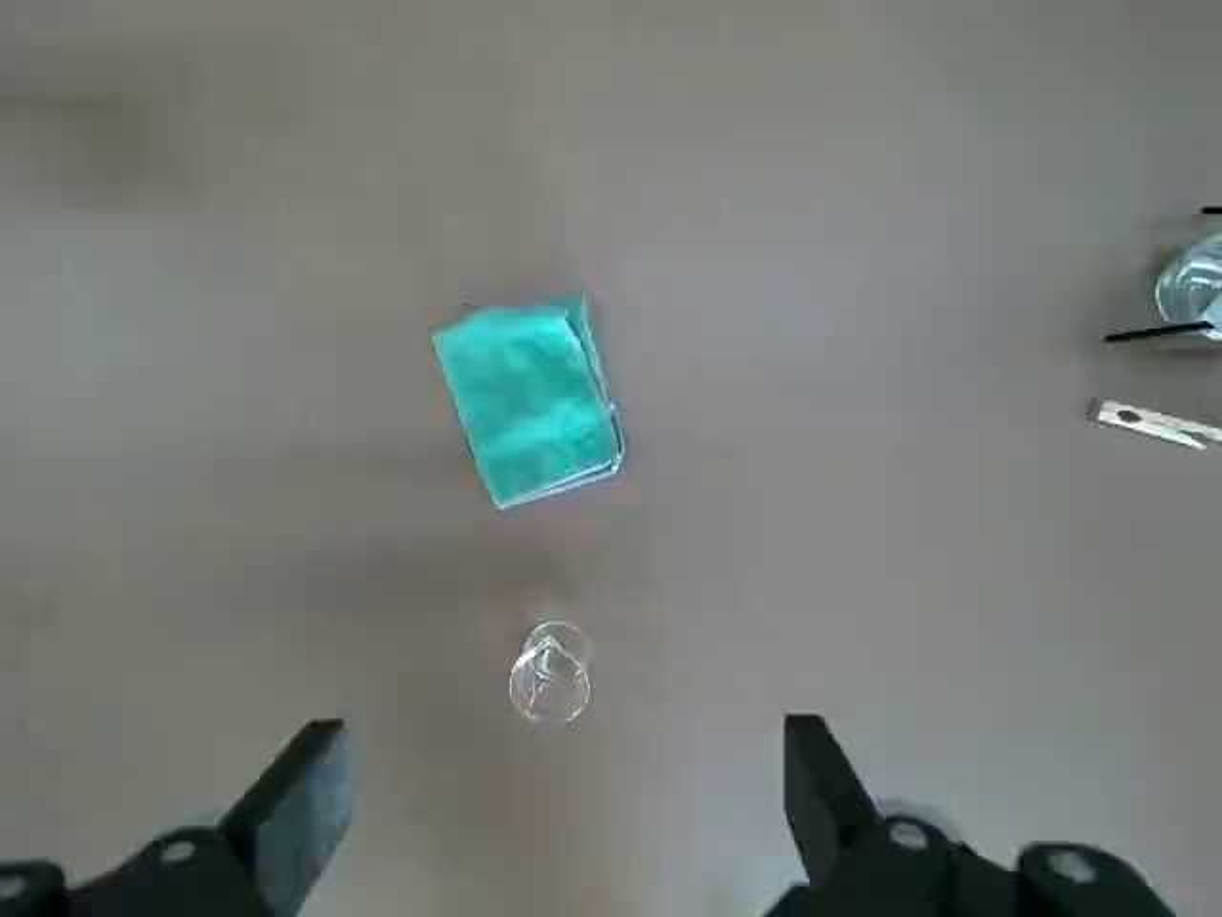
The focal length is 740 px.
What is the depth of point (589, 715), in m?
0.621
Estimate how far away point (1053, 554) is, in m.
0.597
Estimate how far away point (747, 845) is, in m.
0.636
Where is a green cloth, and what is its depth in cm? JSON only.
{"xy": [529, 402], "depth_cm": 57.0}
